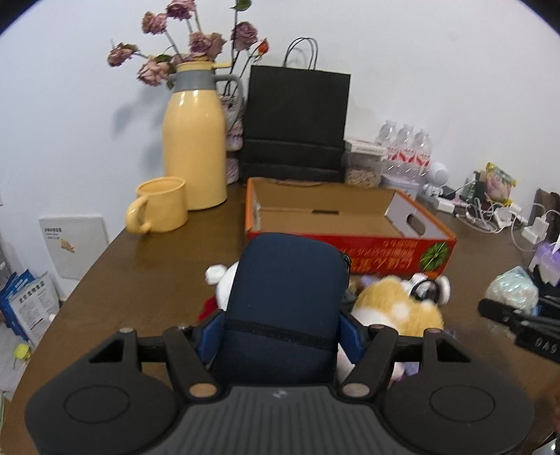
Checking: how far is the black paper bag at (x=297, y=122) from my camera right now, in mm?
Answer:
582 millimetres.
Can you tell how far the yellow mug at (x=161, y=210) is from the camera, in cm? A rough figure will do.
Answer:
41 centimetres.
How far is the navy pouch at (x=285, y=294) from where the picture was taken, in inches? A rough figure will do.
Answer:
5 inches.
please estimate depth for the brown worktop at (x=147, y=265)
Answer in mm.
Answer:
349 millimetres.
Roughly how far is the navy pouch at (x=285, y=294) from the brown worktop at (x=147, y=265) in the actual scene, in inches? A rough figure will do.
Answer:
12 inches.
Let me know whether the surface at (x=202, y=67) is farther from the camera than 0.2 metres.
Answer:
Yes.
